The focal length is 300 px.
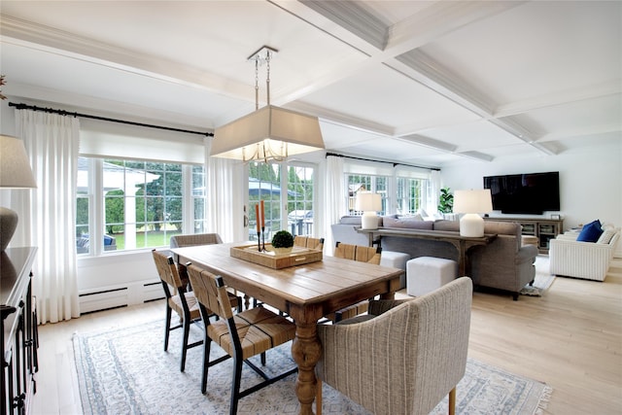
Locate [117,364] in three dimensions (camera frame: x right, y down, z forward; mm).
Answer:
(-1462, 1187, 2264)

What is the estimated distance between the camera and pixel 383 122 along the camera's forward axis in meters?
4.48

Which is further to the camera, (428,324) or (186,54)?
(186,54)

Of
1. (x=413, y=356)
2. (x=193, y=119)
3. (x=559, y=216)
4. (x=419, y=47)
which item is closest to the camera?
(x=413, y=356)

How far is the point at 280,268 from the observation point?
79.4 inches

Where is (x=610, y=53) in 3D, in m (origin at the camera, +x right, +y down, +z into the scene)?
(2.43, -1.24, 2.43)

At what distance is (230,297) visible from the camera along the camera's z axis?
239cm

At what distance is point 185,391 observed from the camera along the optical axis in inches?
77.0

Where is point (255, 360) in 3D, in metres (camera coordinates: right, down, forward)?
(-0.44, 1.19, 2.34)

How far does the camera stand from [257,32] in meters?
2.05

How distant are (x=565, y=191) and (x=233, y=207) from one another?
24.7 ft

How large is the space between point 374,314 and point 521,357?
1.40 metres

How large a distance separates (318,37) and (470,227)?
2.69m

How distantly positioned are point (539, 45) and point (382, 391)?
105 inches

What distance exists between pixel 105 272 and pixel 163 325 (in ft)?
3.63

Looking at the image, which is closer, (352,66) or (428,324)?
(428,324)

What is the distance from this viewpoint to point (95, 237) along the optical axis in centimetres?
345

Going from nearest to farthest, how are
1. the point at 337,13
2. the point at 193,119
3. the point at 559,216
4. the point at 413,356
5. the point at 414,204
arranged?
1. the point at 413,356
2. the point at 337,13
3. the point at 193,119
4. the point at 559,216
5. the point at 414,204

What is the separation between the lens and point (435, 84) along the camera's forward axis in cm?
272

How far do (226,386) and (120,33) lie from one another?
252cm

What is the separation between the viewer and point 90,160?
11.3ft

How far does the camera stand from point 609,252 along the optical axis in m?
4.34

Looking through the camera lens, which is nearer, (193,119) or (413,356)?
(413,356)
